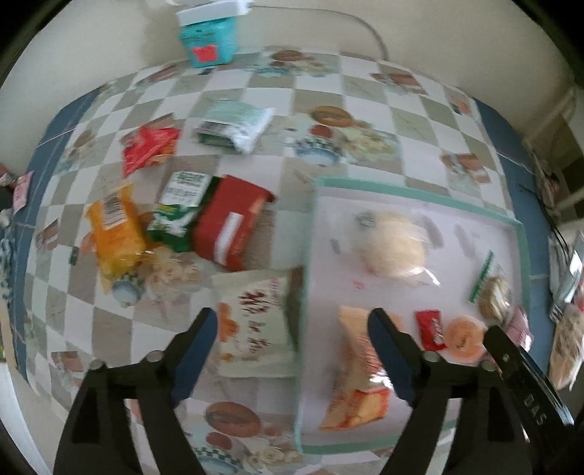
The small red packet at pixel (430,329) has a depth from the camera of 17 centimetres.
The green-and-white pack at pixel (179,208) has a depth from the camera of 18 centimetres.
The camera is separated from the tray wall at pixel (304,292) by 16 centimetres.
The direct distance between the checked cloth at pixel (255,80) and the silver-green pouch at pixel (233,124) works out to 13 centimetres.
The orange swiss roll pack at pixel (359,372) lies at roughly 13 centimetres from the camera.
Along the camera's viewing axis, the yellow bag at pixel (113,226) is 16 centimetres out.
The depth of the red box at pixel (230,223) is 17 centimetres.
